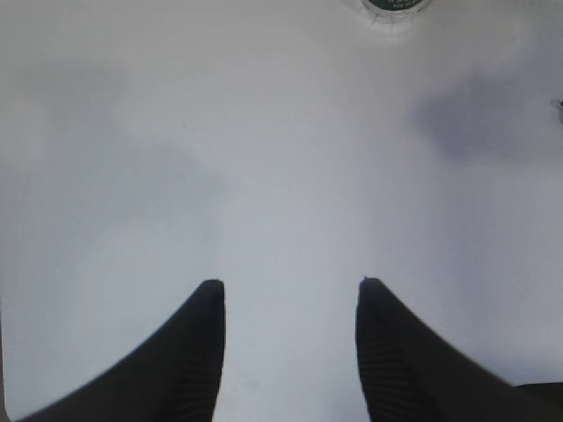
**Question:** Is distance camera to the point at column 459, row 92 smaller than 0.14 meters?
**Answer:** no

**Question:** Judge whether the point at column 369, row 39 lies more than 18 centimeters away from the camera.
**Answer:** yes

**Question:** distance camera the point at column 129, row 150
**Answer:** 39.4 centimeters, roughly.

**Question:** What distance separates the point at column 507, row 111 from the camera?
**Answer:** The depth is 34.3 centimeters.

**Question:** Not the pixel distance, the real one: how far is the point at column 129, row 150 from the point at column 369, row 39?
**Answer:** I get 23.2 centimeters.

